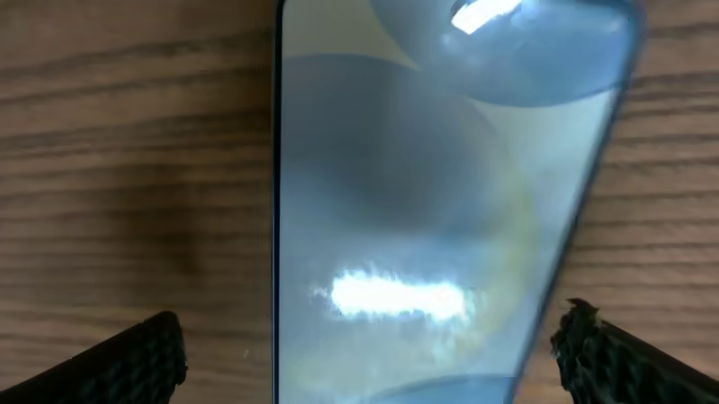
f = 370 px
**Question:** Which way should I jog the tool to line it up with the phone at (447, 97), left or right?
**Answer:** right

**Question:** How far back from the lens is the phone at (447, 97)? Measure in inches. No need to be exact. Leave out the unit.
**Answer:** 3

**Question:** How much do I need to move up or down, in my own frame, to center the gripper on the phone at (447, 97)? Measure in inches. No need to be exact.
**Answer:** up: 2

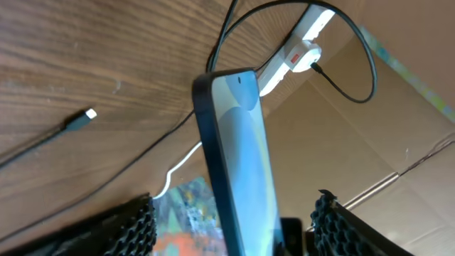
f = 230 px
**Question:** Which way should I jog the tool to line it up with the white adapter at (299, 53), left or right?
**Answer:** right

**Question:** How far back from the lens is the phone at (226, 102)? Measure in inches. No need to be exact. Leave out the unit.
**Answer:** 4

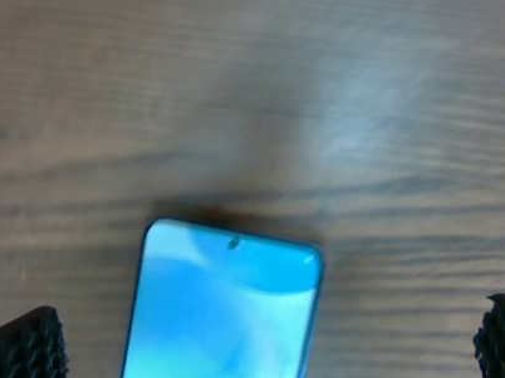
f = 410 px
**Question:** Which way should I jog the tool to line it up with the phone, left or right?
**Answer:** left

**Question:** How far back from the lens is the phone? Measure in inches. No need to be exact. Leave out the unit.
**Answer:** 6

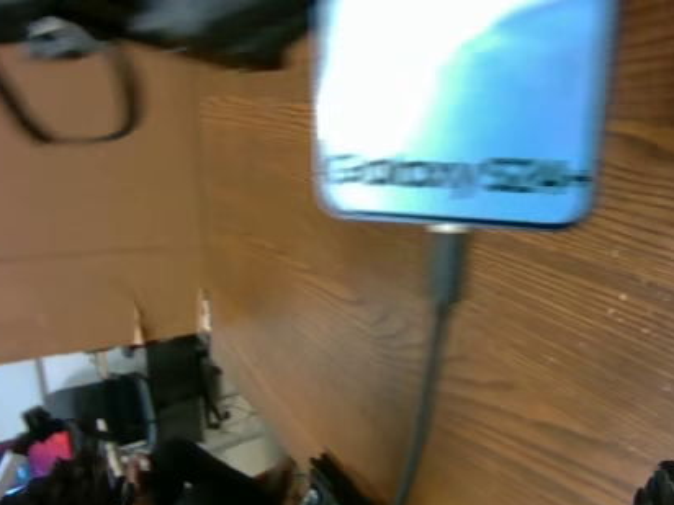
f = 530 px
**Question:** Which way should I jog the tool to line it up with the phone, left or right?
**Answer:** right

**Question:** How far back from the lens is the phone? Measure in inches. No need to be exact. Leave out the unit.
**Answer:** 5

